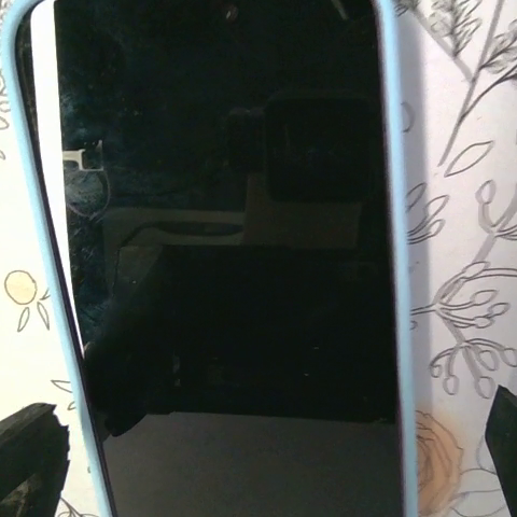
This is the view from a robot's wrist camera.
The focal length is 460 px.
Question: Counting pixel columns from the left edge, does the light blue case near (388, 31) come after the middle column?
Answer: yes

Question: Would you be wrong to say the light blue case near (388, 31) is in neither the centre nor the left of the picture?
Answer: no

